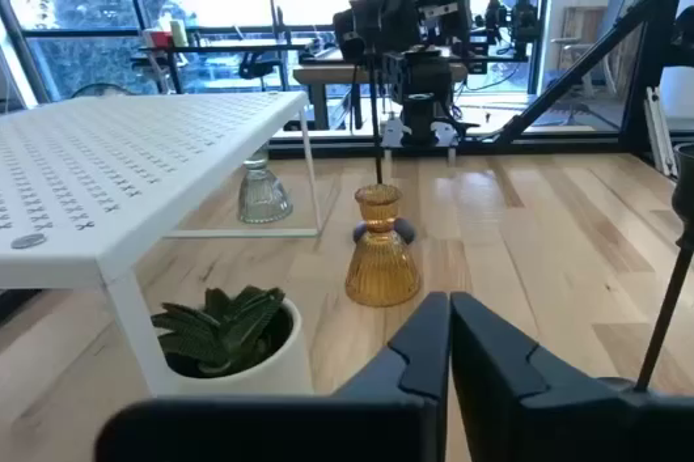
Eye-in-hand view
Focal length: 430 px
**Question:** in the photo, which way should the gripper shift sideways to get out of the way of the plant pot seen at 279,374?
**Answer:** Right

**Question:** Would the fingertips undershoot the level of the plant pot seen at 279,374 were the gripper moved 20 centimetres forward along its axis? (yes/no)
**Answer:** No

